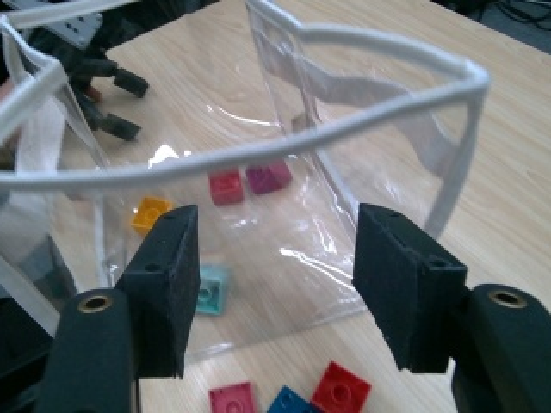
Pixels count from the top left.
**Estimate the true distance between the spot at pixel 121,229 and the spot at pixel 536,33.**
They're about 72.7 inches apart.

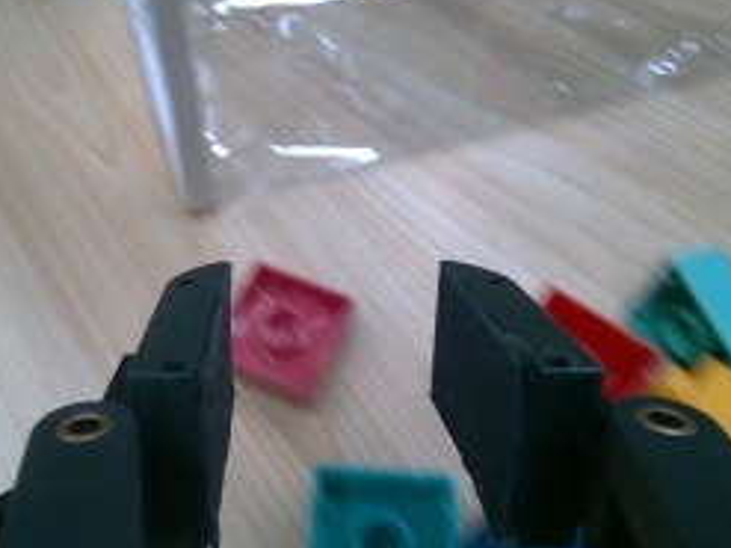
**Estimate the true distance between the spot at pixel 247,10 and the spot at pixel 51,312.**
They're about 6.1 inches apart.

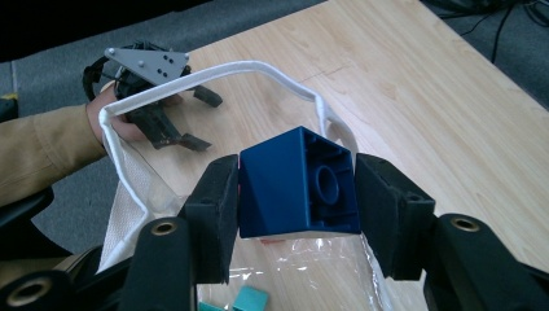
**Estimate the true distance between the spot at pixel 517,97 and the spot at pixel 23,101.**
They're about 69.2 inches apart.

